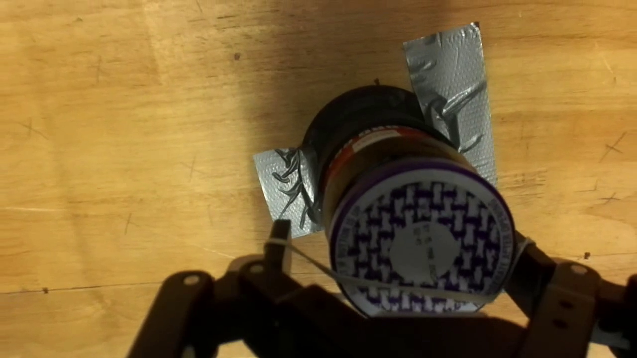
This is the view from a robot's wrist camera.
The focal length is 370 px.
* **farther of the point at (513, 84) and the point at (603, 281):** The point at (513, 84)
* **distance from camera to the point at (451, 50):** 0.236 m
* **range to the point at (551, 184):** 0.264 m
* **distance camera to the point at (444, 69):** 0.239 m
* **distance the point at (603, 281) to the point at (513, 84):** 0.162 m
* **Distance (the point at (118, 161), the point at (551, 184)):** 0.311 m
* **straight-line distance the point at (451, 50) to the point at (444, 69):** 0.012 m
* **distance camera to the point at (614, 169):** 0.260 m
